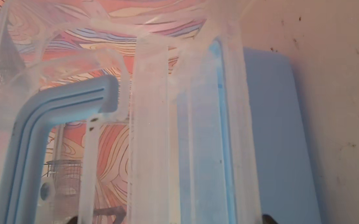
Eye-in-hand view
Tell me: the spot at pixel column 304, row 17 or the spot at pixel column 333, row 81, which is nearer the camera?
the spot at pixel column 333, row 81
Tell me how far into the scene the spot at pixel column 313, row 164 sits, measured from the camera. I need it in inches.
around 7.4 inches
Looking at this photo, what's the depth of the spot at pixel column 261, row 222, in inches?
around 3.0 inches
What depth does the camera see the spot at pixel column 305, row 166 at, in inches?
around 7.5 inches
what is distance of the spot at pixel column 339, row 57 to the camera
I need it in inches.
around 6.7 inches
